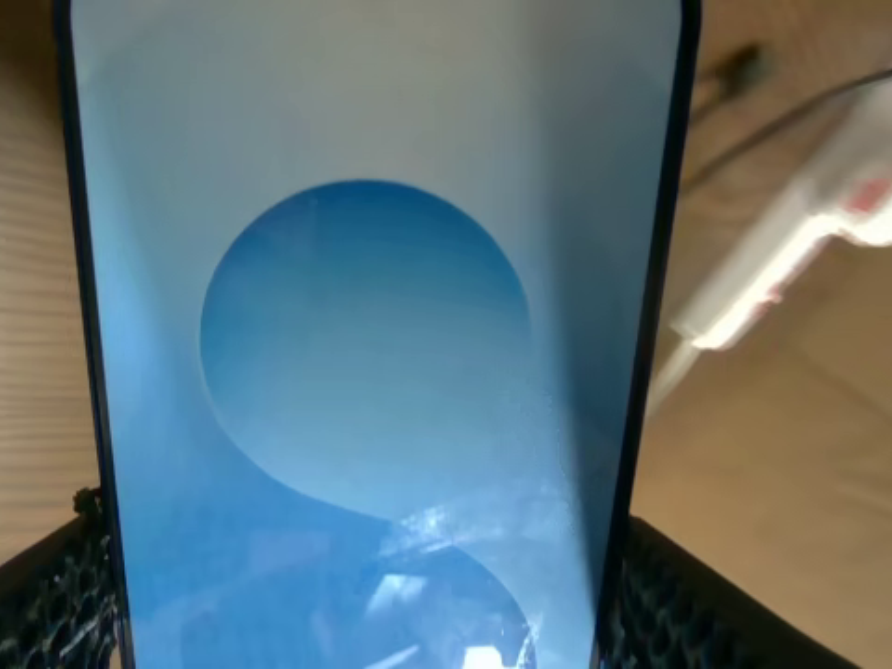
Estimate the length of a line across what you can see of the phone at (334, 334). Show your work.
True span: about 7.2 cm
Edges: (88, 334), (653, 334)
Apparent span = 653 - 88 = 565 px
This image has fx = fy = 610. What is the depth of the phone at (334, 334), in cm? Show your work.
Distance from the camera = focal length * true span / apparent span = 610 * 7.2 / 565 = 7.8 cm
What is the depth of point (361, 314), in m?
0.075
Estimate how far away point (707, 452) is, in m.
0.791
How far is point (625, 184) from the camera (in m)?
0.073
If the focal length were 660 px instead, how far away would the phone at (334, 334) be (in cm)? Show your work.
Distance from the camera = focal length * true span / apparent span = 660 * 7.2 / 565 = 8.4 cm
